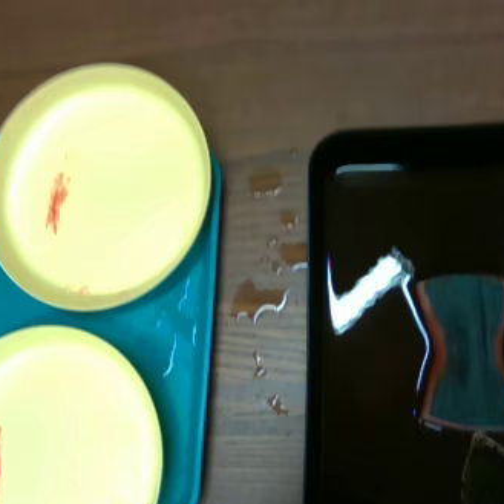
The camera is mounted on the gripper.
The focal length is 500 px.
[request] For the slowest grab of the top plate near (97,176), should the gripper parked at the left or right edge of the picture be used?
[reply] right
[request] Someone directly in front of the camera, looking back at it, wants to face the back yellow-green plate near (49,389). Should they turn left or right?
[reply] right
